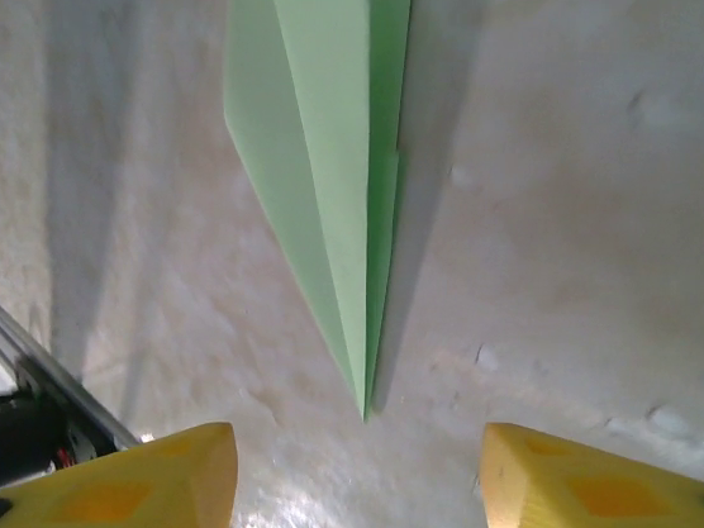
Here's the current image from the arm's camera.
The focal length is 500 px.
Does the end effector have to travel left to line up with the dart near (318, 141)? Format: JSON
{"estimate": true}

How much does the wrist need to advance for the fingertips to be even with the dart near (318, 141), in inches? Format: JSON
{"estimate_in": 4.6}

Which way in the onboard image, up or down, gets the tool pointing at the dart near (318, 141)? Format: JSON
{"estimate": "up"}

